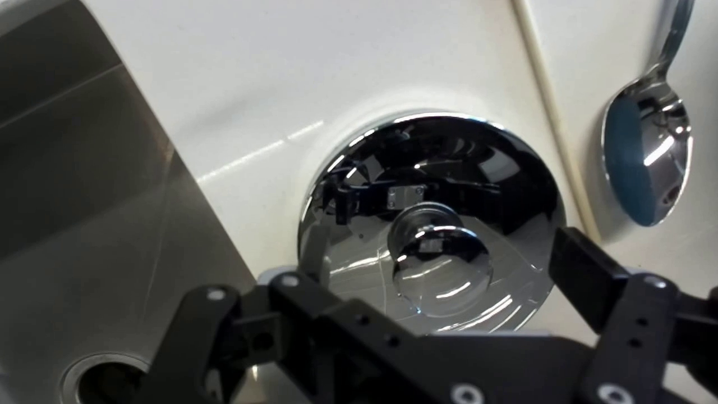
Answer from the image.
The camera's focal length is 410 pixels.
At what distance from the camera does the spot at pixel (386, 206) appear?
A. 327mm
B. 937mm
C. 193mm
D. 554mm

C

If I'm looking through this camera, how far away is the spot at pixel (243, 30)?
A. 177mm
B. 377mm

A

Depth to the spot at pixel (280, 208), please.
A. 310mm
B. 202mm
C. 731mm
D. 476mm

B

